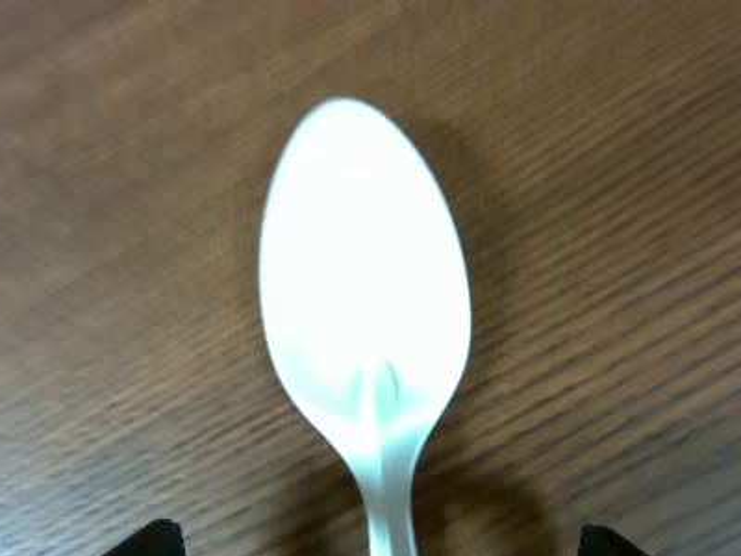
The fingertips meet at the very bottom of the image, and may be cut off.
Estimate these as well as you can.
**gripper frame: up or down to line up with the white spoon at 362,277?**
up

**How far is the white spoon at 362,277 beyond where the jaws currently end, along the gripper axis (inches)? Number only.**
1.4

